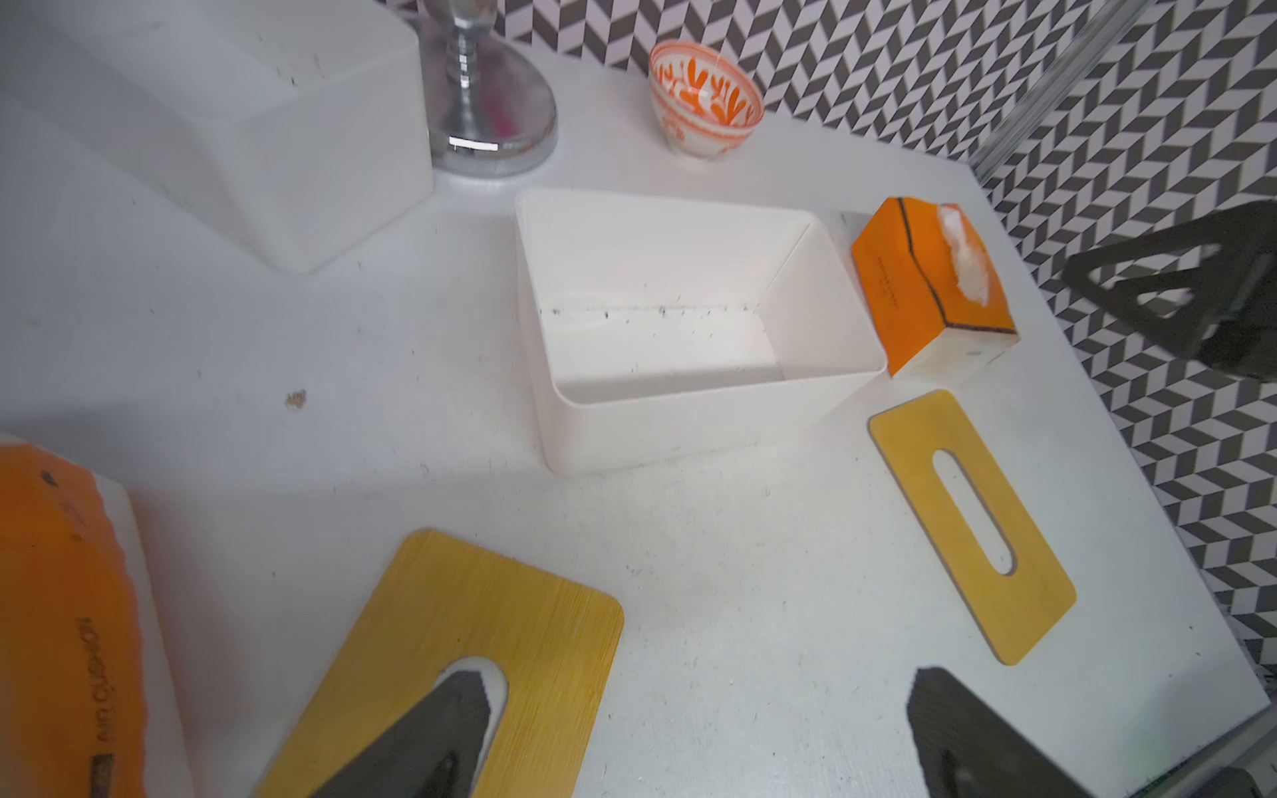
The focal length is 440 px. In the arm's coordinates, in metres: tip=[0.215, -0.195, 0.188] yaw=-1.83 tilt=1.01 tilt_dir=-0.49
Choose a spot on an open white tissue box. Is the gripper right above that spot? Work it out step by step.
Open white tissue box: at (691, 428)
Where the gripper would land: (566, 689)
Error right in the image ≈ 0.055 m
Error up in the image ≈ 0.132 m
Image right, in the arm's axes = (cos(yaw), sin(yaw)) = (cos(-1.83), sin(-1.83)) = (-0.256, -0.967)
Image up, in the arm's axes = (-sin(yaw), cos(yaw)) = (0.967, -0.256)
Move = error right × image right + error up × image up = 0.055 × (-0.256, -0.967) + 0.132 × (0.967, -0.256) = (0.114, -0.087) m
Goal = tip + move = (0.215, -0.195) + (0.114, -0.087) = (0.329, -0.282) m
Distance to move = √(0.114² + (-0.087)²) = 0.143 m
Lined up (within 0.02 m)? 0.143 ≥ 0.02, so no
